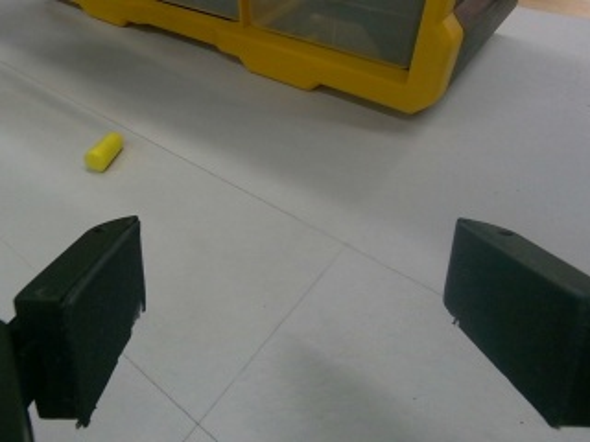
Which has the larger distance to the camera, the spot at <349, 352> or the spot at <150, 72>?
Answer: The spot at <150, 72>, it's more distant.
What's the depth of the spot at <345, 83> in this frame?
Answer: The camera is 238 mm from the spot at <345, 83>.
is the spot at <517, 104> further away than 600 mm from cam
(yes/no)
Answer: No.
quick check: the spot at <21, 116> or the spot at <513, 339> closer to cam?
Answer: The spot at <513, 339> is closer to the camera.
